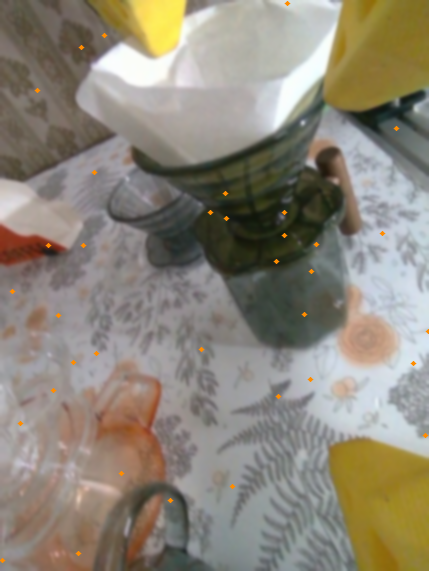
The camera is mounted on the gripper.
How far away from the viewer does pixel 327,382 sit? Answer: approximately 241 millimeters
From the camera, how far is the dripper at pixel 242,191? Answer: approximately 165 millimeters
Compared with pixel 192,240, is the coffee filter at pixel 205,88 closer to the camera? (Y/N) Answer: Y
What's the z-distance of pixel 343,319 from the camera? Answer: approximately 260 millimeters
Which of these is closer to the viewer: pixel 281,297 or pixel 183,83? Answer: pixel 183,83
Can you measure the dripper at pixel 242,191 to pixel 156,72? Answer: approximately 65 millimeters
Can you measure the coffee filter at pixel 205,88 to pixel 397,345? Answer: approximately 205 millimeters
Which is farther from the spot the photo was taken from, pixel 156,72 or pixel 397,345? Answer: pixel 397,345
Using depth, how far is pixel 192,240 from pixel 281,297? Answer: approximately 177 millimeters
